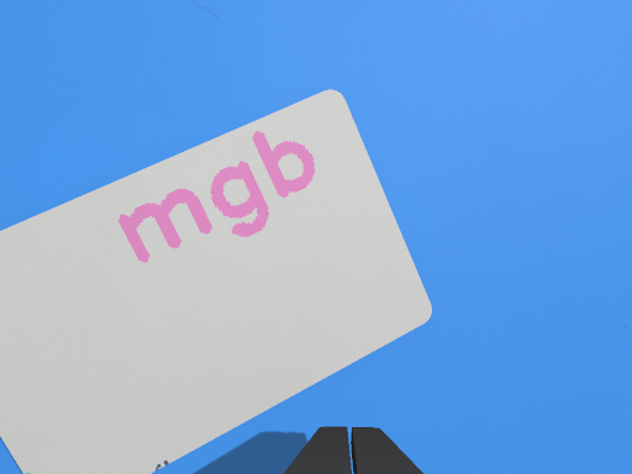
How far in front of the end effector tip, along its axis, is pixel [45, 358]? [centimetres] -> 0.5cm
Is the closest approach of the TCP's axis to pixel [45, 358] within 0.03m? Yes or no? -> No
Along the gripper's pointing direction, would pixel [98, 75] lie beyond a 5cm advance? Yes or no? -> No
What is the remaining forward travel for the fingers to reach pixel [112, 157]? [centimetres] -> 1.9cm
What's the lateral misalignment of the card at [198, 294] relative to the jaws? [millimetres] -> Left: 29mm
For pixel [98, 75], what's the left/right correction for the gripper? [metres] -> Left: 0.046m
